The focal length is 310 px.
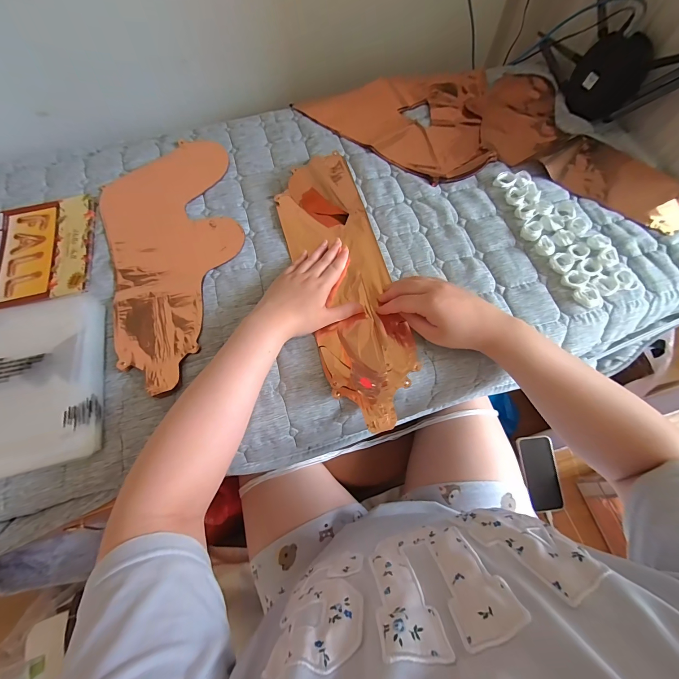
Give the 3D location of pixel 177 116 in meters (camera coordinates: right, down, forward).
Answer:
(-0.366, -0.503, 0.697)

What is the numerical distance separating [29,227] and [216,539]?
64.1cm

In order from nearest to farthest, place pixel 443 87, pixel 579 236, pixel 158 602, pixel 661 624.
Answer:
pixel 661 624, pixel 158 602, pixel 579 236, pixel 443 87

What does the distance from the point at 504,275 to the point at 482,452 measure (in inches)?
12.60

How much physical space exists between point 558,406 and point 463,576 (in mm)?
211

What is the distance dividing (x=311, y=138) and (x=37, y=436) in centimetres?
63.2

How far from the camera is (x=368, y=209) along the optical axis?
1.661 feet

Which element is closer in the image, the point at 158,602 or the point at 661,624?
the point at 661,624

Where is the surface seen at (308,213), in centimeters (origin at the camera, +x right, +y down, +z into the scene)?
(-5.0, -20.1, 49.2)

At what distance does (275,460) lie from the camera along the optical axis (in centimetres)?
46.5

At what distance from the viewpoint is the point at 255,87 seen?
0.697 metres

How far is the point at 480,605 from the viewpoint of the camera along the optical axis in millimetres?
221

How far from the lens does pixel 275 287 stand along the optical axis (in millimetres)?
411

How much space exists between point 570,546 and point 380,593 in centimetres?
15.7

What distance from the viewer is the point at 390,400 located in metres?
0.386

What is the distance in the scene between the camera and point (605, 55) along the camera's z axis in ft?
1.666

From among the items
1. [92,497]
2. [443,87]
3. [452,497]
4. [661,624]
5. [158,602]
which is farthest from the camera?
[443,87]

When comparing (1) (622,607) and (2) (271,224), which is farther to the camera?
(2) (271,224)

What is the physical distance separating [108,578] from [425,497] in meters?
0.460

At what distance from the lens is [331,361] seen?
1.326ft

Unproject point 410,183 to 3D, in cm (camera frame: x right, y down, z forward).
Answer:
(11.9, -26.0, 51.6)

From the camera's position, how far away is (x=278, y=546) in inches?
19.38

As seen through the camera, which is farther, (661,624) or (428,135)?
(428,135)
